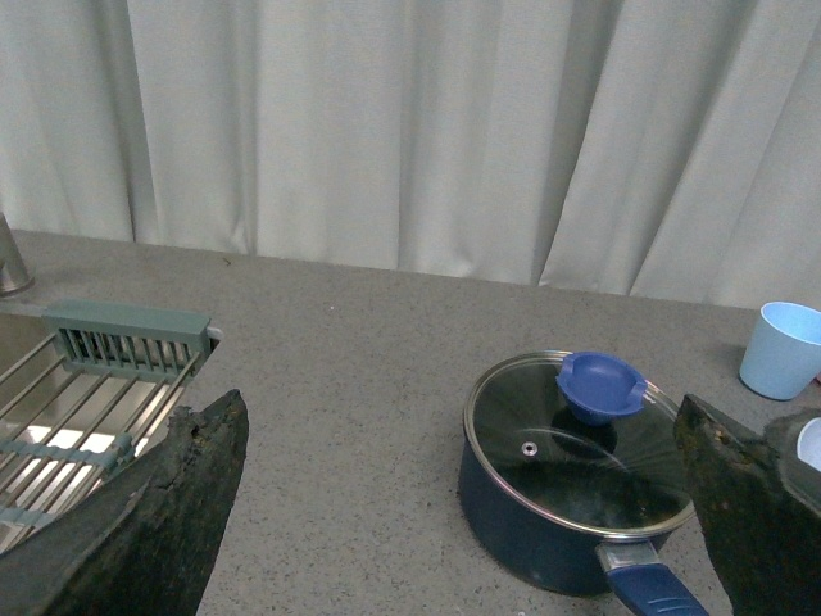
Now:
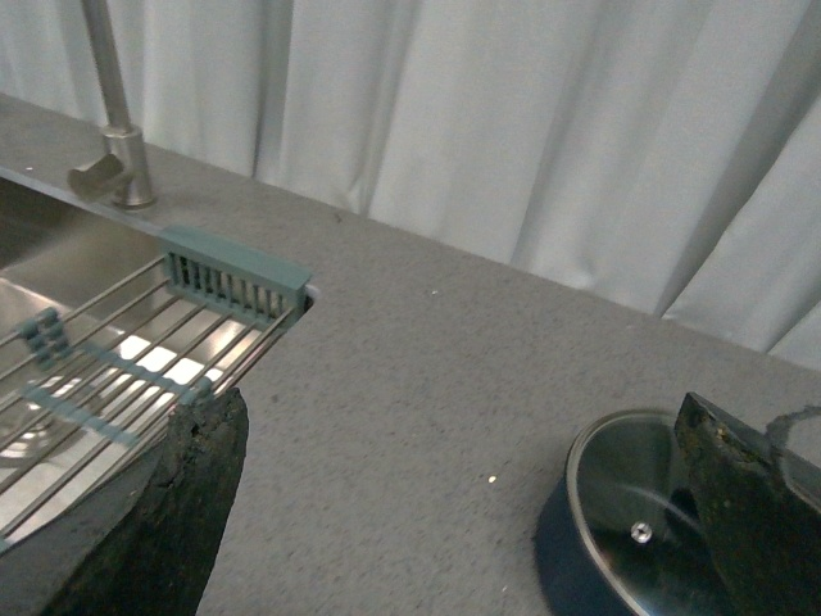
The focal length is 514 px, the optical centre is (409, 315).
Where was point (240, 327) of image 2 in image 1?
[150, 386]
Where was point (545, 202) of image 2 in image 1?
[413, 206]
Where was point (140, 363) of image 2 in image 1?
[51, 444]
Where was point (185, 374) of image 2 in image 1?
[100, 443]
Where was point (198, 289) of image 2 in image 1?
[98, 359]
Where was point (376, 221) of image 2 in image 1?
[265, 257]
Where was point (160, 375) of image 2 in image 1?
[75, 450]
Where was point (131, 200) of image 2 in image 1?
[6, 287]
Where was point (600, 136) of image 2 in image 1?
[444, 139]
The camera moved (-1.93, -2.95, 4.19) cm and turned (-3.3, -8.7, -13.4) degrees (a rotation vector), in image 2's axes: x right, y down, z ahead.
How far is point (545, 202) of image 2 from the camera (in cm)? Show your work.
In image 1: (413, 206)
Lens distortion: small
With the camera's turn undone = (413, 206) rotated by (3.3, 8.7, 13.4) degrees = (521, 186)
Disparity in x = 521 − 545 = -24 px
Pixels from centre = 521 − 409 = 112 px
Depth = (focal length × move right − pixels from centre × move ahead) / disparity = (514 × (-1.93) − 112 × 4.19) / (-24) = (-992.02 − 469.28) / (-24) = -1461.3 / (-24) = 60.9 cm
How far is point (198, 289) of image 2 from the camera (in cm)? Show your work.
In image 1: (98, 359)
Lens distortion: small
With the camera's turn undone = (98, 359) rotated by (3.3, 8.7, 13.4) degrees = (197, 268)
Disparity in y = 268 − 289 = -21 px
Pixels from centre = 268 − 315 = -47 px
Depth = (focal length × move down − pixels from centre × move ahead) / disparity = (514 × (-2.95) − (-47) × 4.19) / (-21) = (-1516.3 − (-196.93)) / (-21) = -1319.37 / (-21) = 62.8 cm
